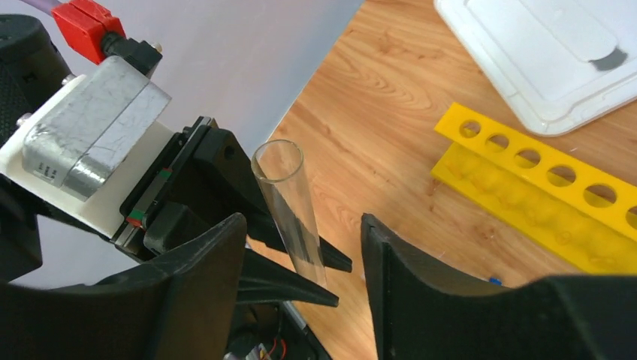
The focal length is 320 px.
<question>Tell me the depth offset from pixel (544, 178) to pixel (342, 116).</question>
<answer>10.4 inches</answer>
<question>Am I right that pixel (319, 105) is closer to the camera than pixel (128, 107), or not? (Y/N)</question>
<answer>N</answer>
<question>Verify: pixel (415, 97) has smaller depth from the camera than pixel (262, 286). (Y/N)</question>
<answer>N</answer>
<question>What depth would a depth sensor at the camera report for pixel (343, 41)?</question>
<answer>23.7 inches</answer>
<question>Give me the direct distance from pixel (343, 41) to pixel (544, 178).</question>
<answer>16.9 inches</answer>
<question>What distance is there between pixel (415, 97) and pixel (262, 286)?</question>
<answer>16.1 inches</answer>
